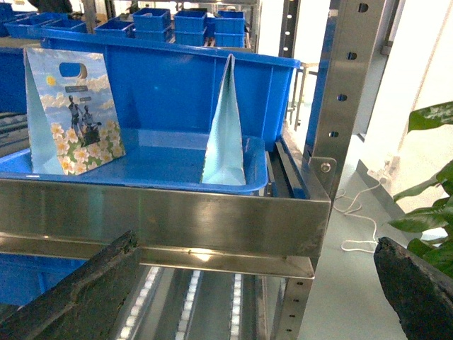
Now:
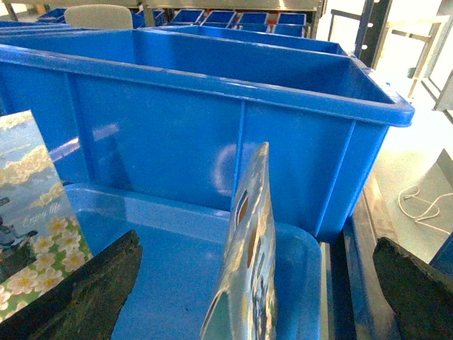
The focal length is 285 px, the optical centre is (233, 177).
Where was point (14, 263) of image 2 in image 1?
[90, 137]
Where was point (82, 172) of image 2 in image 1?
hidden
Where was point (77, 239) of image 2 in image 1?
[118, 138]
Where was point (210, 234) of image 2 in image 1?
[197, 146]
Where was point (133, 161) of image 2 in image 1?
[145, 105]
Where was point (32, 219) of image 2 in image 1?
[99, 115]
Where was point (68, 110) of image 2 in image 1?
hidden
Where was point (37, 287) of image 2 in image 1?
[100, 157]
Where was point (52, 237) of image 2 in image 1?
[107, 131]
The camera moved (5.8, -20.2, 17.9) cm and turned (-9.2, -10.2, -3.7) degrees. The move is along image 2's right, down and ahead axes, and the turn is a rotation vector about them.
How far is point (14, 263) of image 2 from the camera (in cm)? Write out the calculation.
Same point in image 1: (90, 137)
Lens distortion: small
Corrected for the turn = (90, 137) rotated by (9.2, 10.2, 3.7) degrees = (149, 86)
Shift in y = 86 - 263 = -177 px
Pixels from centre = 86 - 177 = -91 px
Depth = (focal length * move down - pixels from centre * move ahead) / shift = (285 * (-20.2) - (-91) * 17.9) / (-177) = (-5757 - (-1628.9)) / (-177) = -4128.1 / (-177) = 23.3 cm
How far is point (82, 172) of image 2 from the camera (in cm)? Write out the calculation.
Same point in image 1: hidden, so can't triangulate
Depth by eye ≈ 35.6 cm
